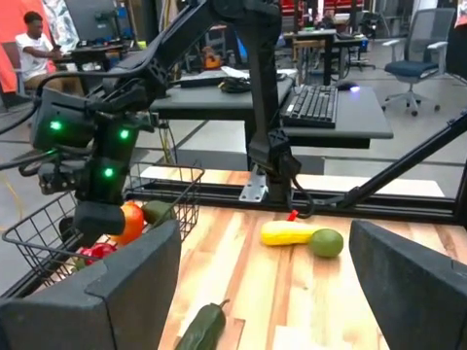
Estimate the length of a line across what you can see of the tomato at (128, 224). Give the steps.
Physical size: about 7.8 cm
Edge pixels: (121, 244), (137, 205)
Size in the image = sqrt((137 - 121)^2 + (244 - 205)^2) = 42 px
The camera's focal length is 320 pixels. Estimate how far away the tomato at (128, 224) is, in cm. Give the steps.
Depth = focal length * physical size / size in the image = 320 * 7.8 / 42 = 59.4 cm
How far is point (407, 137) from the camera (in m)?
3.036
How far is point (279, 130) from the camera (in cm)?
61.4
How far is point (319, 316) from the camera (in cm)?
44.4
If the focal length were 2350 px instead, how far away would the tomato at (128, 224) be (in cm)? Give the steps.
Depth = focal length * physical size / size in the image = 2350 * 7.8 / 42 = 436.4 cm
